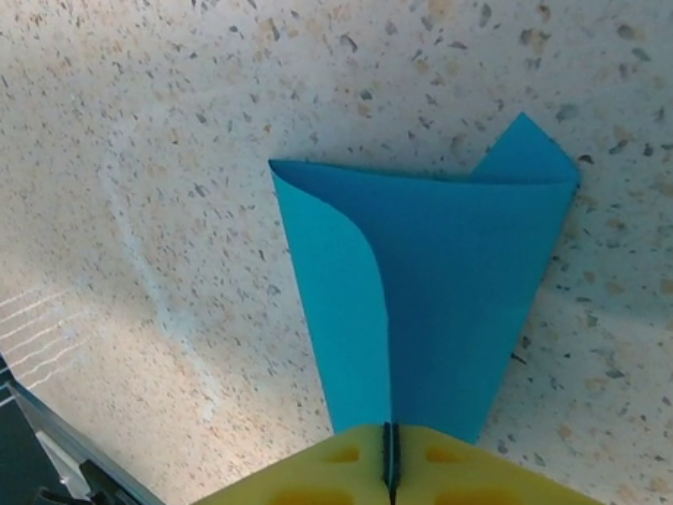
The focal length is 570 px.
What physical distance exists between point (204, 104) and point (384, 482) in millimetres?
119

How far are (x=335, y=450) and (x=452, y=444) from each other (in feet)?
0.06

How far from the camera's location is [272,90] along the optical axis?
136 mm

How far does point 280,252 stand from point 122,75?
0.08m

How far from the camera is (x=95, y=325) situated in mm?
334

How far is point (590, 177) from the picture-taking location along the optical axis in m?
0.09

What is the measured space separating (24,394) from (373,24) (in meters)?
0.71

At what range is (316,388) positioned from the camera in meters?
0.19

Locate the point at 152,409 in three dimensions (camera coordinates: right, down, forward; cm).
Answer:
(-10.3, 8.8, 33.3)

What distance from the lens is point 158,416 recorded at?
1.089 feet

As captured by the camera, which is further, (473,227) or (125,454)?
(125,454)

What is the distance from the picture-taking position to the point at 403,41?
10.4 cm

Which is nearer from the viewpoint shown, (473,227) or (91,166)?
(473,227)

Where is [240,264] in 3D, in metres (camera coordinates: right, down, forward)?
(-0.030, 0.004, 0.185)

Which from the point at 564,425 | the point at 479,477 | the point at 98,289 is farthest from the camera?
the point at 98,289

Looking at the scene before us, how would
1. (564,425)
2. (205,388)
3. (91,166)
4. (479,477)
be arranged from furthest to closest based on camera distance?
(205,388) > (91,166) > (564,425) > (479,477)

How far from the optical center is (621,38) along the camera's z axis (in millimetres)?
77

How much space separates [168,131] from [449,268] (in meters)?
0.11

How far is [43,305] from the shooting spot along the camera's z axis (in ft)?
1.32

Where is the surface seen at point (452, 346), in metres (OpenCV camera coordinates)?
(0.022, 0.018, 0.109)

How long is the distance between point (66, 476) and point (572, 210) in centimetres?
76.4

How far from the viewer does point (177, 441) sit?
32.7 centimetres

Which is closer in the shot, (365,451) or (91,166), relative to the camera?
(365,451)
